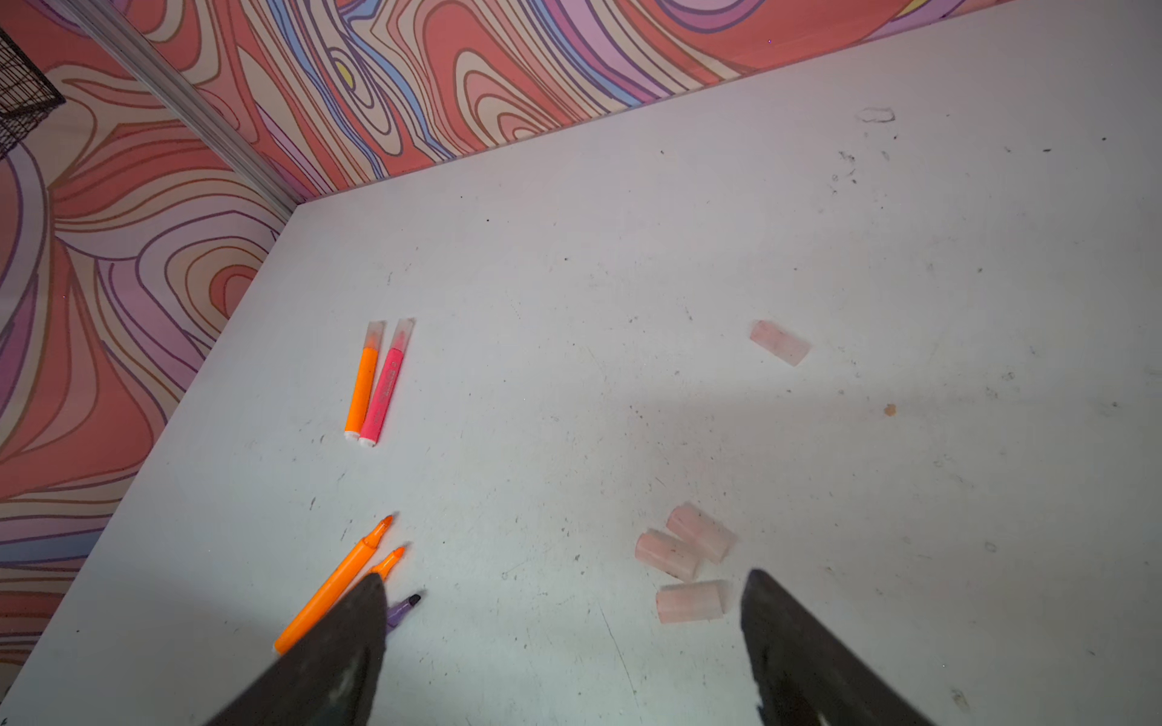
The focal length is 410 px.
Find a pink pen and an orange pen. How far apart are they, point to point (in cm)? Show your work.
Pink pen: pixel (377, 409), depth: about 41.0 cm
Orange pen: pixel (365, 550), depth: about 33.3 cm
Offset across the image: about 10.2 cm
Depth offset = 41.0 - 33.3 = 7.7 cm
Straight-line distance = sqrt(offset across the image^2 + depth offset^2) = sqrt(10.2^2 + 7.7^2) = 12.8 cm
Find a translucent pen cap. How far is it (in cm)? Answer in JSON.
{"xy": [401, 336], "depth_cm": 46.1}
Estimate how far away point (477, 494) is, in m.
0.33
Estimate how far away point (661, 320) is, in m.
0.35
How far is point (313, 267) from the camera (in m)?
0.61
